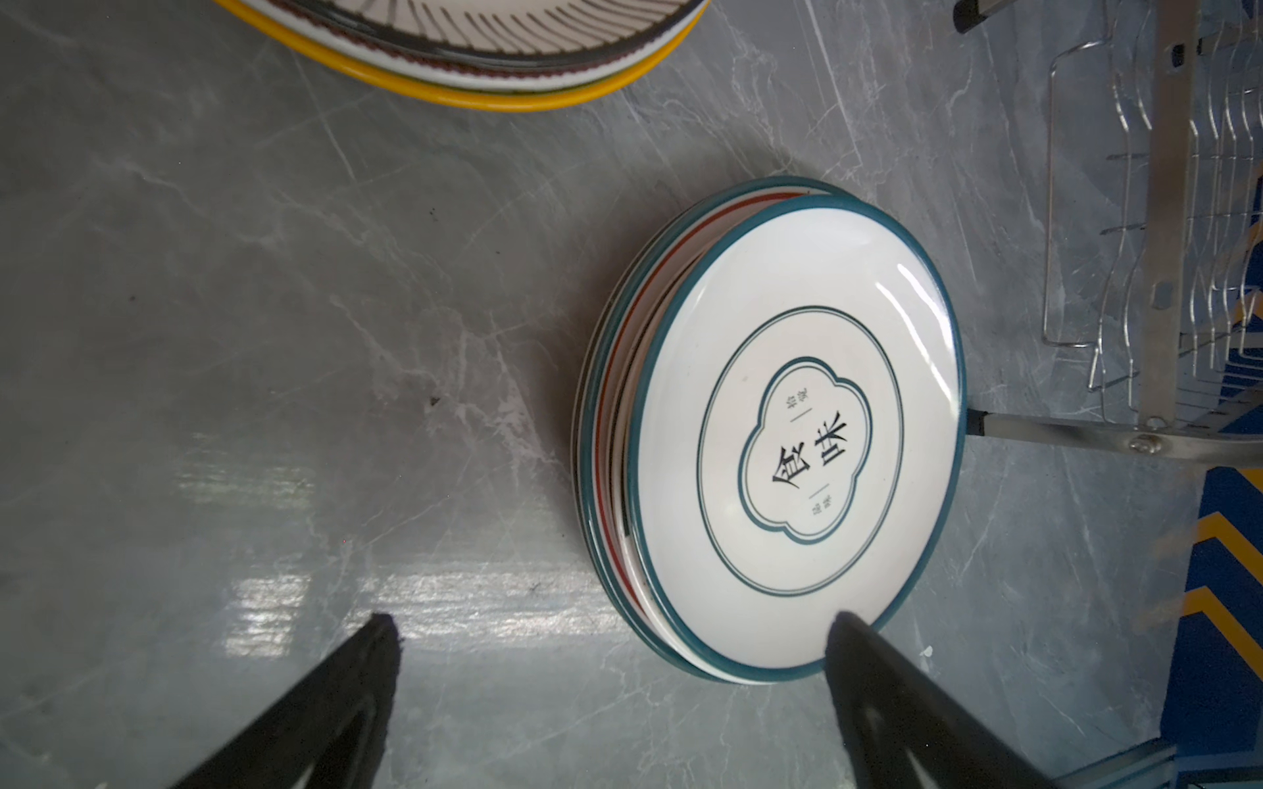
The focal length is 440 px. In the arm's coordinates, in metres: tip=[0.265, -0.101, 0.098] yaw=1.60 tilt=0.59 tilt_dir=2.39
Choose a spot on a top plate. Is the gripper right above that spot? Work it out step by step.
Top plate: at (800, 415)
Going straight down, the gripper lands at: (524, 512)
Error right in the picture ≈ 0.110 m
Error up in the picture ≈ 0.033 m
Picture right, in the arm's axes = (cos(yaw), sin(yaw)) = (cos(1.60), sin(1.60)) = (-0.029, 1.000)
Picture up, in the arm's axes = (-sin(yaw), cos(yaw)) = (-1.000, -0.029)
Move = error right * picture right + error up * picture up = 0.110 * (-0.029, 1.000) + 0.033 * (-1.000, -0.029) = (-0.036, 0.109) m
New position = tip + move = (0.265, -0.101) + (-0.036, 0.109) = (0.229, 0.008) m
Length of the move = sqrt((-0.036)^2 + 0.109^2) = 0.115 m
Lined up (within 0.02 m)? 0.115 >= 0.02, so no
